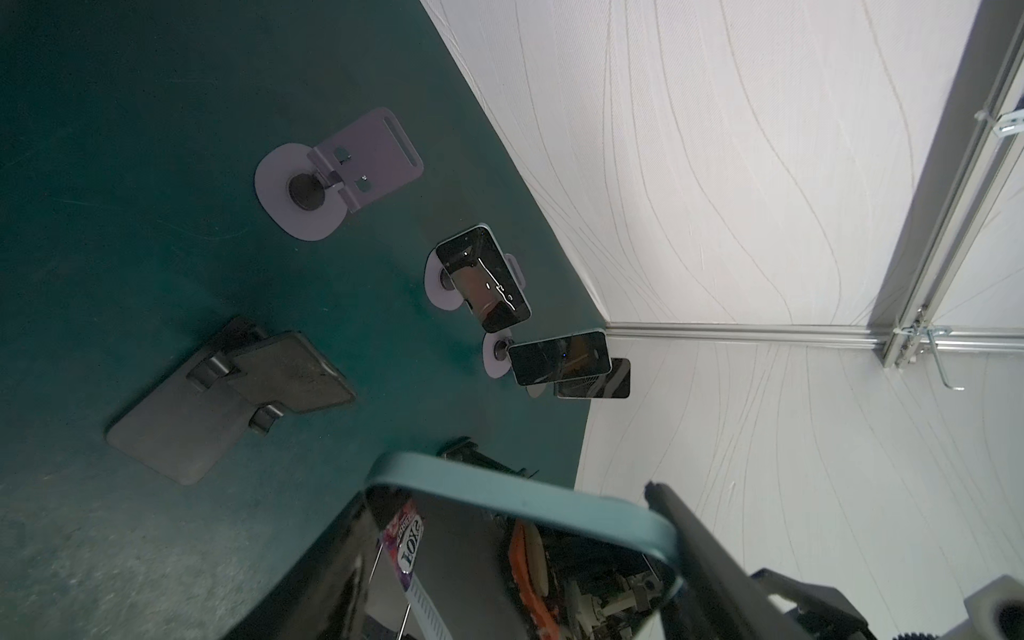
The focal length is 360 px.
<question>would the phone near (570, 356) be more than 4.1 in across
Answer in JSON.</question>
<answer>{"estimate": false}</answer>
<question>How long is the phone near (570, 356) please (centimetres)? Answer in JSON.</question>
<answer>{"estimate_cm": 14.4}</answer>
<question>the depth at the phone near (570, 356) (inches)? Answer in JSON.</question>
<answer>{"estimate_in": 20.9}</answer>
